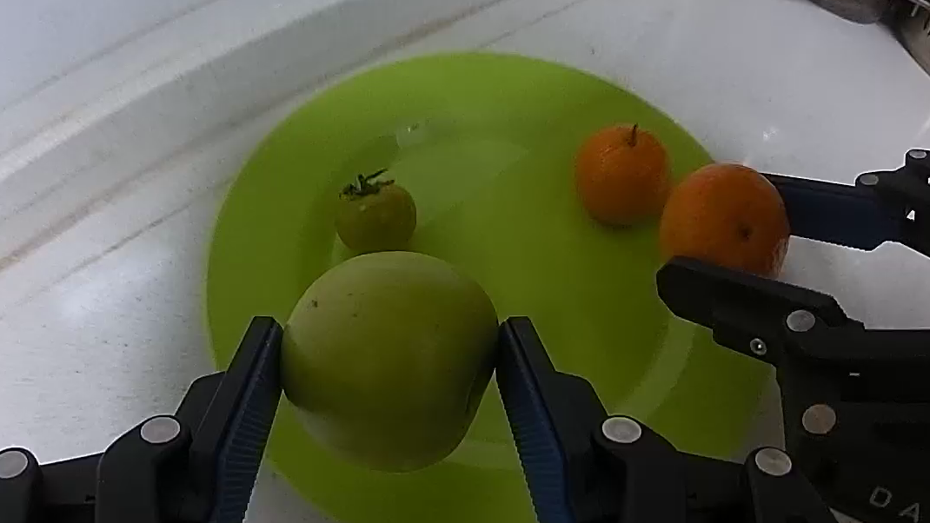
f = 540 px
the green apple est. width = 0.043 m
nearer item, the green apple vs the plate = The green apple
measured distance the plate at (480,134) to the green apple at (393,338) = 0.163 m
